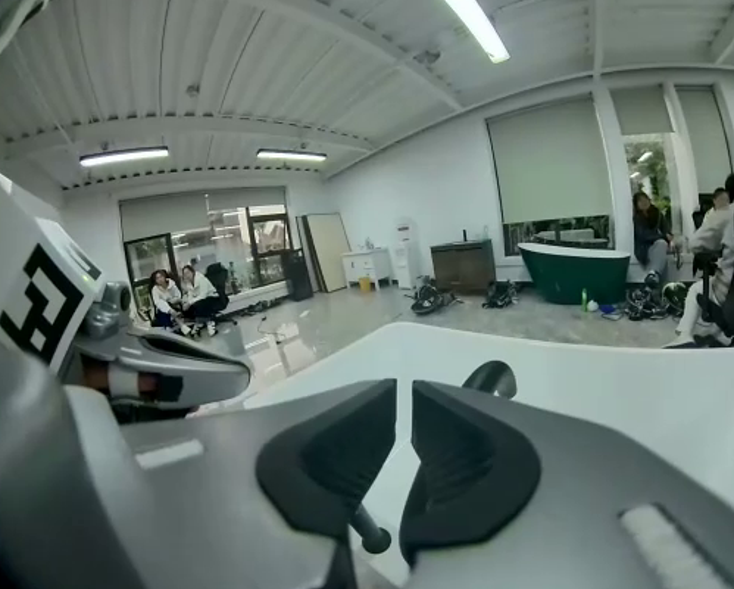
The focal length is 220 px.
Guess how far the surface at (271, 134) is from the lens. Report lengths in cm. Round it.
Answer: 247 centimetres.
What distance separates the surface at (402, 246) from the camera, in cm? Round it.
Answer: 355 centimetres.
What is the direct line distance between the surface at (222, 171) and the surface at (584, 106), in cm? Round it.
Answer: 587 centimetres.
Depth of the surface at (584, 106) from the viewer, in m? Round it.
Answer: 1.28 metres.
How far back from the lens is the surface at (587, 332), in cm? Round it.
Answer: 123 centimetres.
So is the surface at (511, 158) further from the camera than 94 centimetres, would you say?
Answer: Yep.
